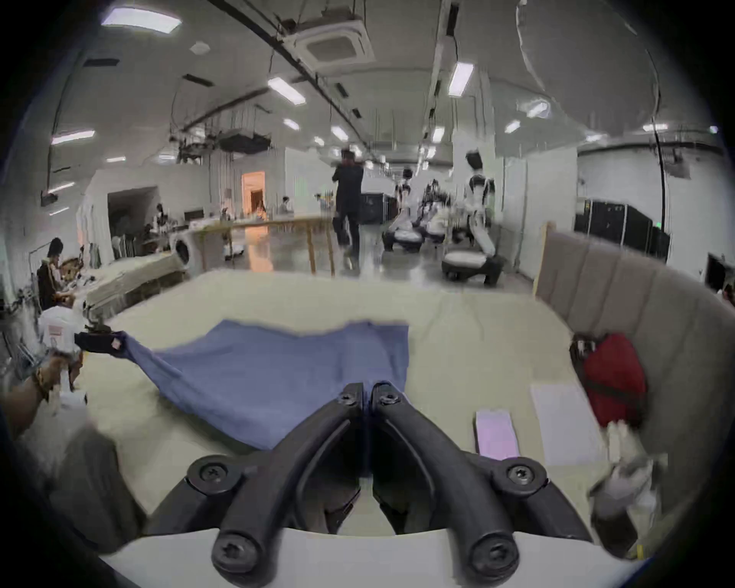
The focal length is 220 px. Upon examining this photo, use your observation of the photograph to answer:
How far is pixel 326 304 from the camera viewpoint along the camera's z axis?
2.668 feet

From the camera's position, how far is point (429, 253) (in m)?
3.776

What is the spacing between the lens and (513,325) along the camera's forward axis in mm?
627

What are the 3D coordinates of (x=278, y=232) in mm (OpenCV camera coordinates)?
(-3017, -2083, 6806)

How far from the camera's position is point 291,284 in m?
1.029

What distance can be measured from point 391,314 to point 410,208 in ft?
10.681

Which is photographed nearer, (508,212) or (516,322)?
(516,322)

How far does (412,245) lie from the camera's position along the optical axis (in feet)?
12.054

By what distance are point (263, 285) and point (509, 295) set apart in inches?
46.74

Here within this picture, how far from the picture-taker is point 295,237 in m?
6.116

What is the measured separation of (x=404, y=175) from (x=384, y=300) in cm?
336.5

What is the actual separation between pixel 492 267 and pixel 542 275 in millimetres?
1437

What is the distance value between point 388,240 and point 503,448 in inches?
143.93

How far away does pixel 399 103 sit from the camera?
233.98 inches

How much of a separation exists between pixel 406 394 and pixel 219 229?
250.2cm

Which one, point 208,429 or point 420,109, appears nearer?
point 208,429

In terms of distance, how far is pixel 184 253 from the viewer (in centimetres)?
220.1

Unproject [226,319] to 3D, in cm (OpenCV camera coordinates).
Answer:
(-49.6, 8.9, 65.9)

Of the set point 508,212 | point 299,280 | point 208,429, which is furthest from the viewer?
point 508,212

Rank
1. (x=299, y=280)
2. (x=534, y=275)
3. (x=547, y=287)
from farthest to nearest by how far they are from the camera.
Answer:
(x=534, y=275)
(x=299, y=280)
(x=547, y=287)

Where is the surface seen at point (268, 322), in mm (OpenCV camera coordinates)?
(-332, 93, 672)

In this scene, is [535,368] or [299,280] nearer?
[535,368]

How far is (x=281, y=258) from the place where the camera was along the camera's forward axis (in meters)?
3.790
